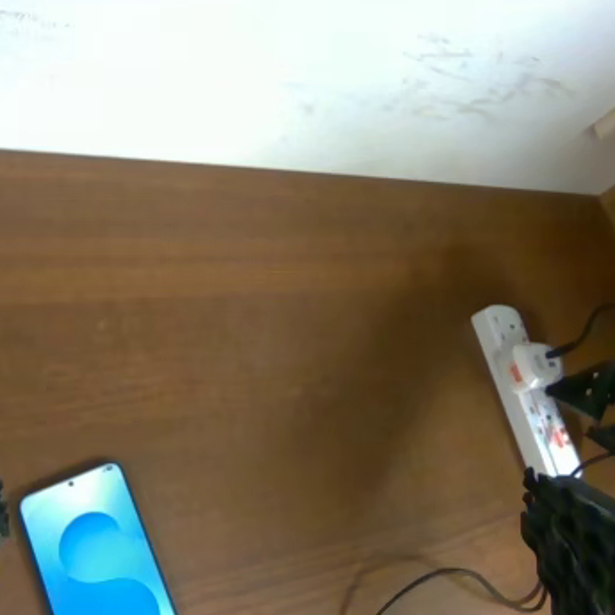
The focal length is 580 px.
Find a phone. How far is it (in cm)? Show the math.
Pixel: (98, 569)
Opposite edges: (41, 575), (146, 537)
Span in the image = √((146 - 41)² + (575 - 537)²) = 112 px
Physical span ≈ 7.2 cm
Depth = focal length × physical span / span in the image = 580 × 7.2 / 112 = 37.3 cm
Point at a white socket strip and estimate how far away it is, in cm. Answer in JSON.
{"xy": [549, 455], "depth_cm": 61.7}
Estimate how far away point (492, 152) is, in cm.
74.2
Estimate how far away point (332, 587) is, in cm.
47.1
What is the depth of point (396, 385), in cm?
59.5
